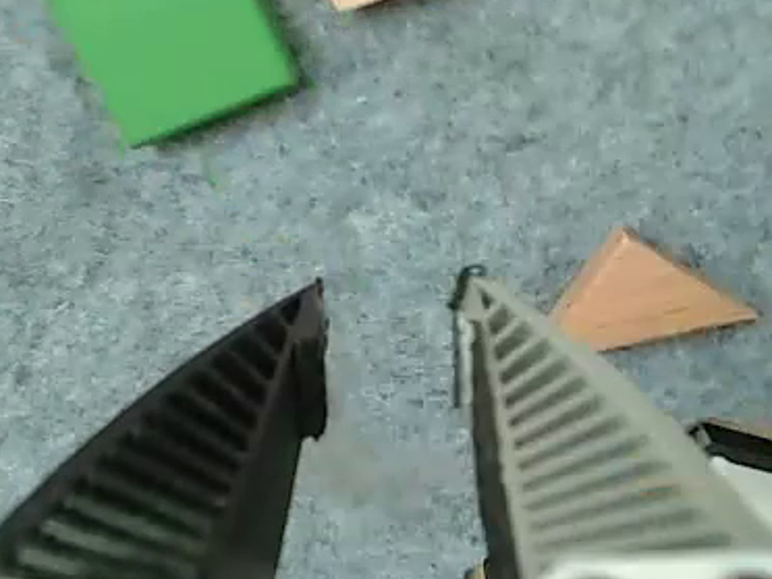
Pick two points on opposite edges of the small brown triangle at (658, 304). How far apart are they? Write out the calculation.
True size: about 1.9 cm
Endpoints: (633, 345), (684, 264)
Size in pixels = sqrt((684 - 633)^2 + (345 - 264)^2) = 96 px
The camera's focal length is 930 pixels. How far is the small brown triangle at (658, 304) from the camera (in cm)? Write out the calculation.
Distance = focal length * true size / size in pixels = 930 * 1.9 / 96 = 18.4 cm
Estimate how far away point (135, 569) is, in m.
0.083
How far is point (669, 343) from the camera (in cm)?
20.1
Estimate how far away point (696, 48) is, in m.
0.177
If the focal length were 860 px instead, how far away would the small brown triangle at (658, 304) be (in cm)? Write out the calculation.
Distance = focal length * true size / size in pixels = 860 * 1.9 / 96 = 17.0 cm
